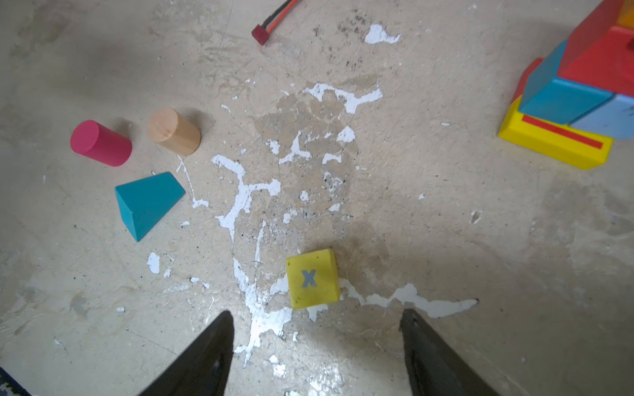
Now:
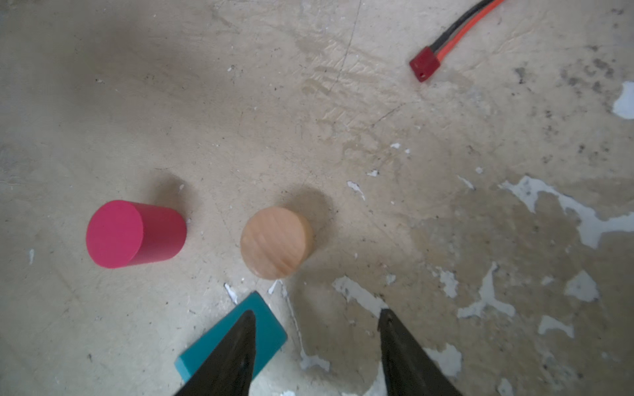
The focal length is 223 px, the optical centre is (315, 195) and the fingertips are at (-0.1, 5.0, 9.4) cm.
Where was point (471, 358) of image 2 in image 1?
[285, 183]
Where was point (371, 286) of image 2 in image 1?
[232, 156]
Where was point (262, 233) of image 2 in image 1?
[157, 120]
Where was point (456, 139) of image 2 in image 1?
[280, 71]
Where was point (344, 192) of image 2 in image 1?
[219, 110]
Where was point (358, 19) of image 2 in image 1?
[229, 19]
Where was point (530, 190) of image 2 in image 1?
[319, 90]
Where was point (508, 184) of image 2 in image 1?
[308, 89]
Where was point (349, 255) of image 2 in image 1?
[220, 143]
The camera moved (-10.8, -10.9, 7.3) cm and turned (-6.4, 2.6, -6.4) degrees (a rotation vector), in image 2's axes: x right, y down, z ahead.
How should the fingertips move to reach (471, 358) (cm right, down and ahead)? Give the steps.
Same point in image 1: (285, 183)
Lens distortion: small
Corrected for the turn = (285, 183) rotated by (6.4, -2.6, 6.4) degrees = (277, 154)
Disparity in y = 154 − 358 = -204 px
Pixels from centre = 154 − 195 = -41 px
Depth = (focal length × move down − pixels from centre × move ahead) ÷ disparity = (223 × (-10.9) − (-41) × 7.3) ÷ (-204) = (-2430.7 − (-299.3)) ÷ (-204) = -2131.4 ÷ (-204) = 10.4 cm
Right of the camera ≈ 7.3 cm
Down from the camera ≈ 7.1 cm
Offset = (right, down, depth) − fingertips = (7.3, 7.1, 10.4) − (-0.1, 5.0, 9.4) = (7.4, 2.1, 1.0) cm
Between the fingers? no
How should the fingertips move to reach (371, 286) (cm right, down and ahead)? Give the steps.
Same point in image 1: (232, 156)
Lens distortion: small
Corrected for the turn = (232, 156) rotated by (6.4, -2.6, 6.4) degrees = (224, 119)
Disparity in y = 119 − 286 = -167 px
Pixels from centre = 119 − 195 = -76 px
Depth = (focal length × move down − pixels from centre × move ahead) ÷ disparity = (223 × (-10.9) − (-76) × 7.3) ÷ (-167) = (-2430.7 − (-554.8)) ÷ (-167) = -1875.9 ÷ (-167) = 11.2 cm
Right of the camera ≈ 2.8 cm
Down from the camera ≈ 4.3 cm
Offset = (right, down, depth) − fingertips = (2.8, 4.3, 11.2) − (-0.1, 5.0, 9.4) = (2.9, -0.7, 1.8) cm
Between the fingers? no
